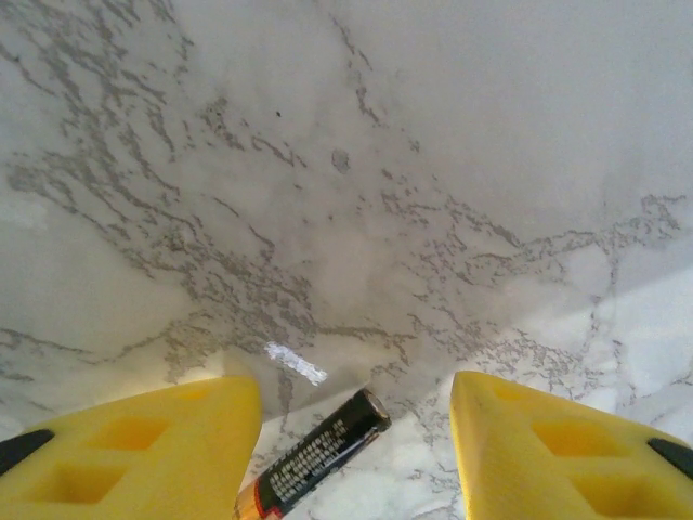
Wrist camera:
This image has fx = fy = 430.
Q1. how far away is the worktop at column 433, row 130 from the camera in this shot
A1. About 7.7 centimetres from the camera.

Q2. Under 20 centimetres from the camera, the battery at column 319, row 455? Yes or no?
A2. Yes

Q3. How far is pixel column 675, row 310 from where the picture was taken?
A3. Looks like 11.8 centimetres.

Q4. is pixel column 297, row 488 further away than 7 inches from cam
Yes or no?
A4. No

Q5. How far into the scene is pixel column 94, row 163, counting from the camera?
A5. I'd estimate 6.3 centimetres.

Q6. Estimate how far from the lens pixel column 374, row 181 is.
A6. The camera is 7.7 centimetres from pixel column 374, row 181.

